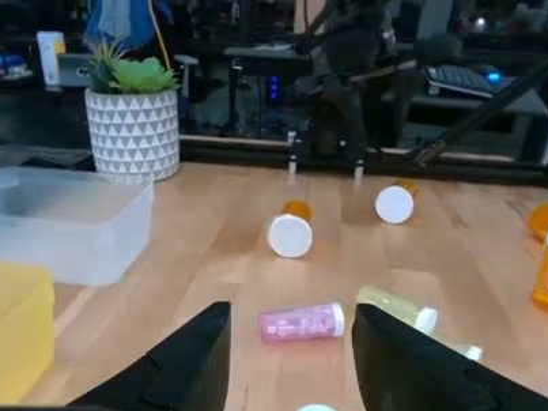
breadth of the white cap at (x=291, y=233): 4.6 centimeters
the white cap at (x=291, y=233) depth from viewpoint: 45.0 centimeters
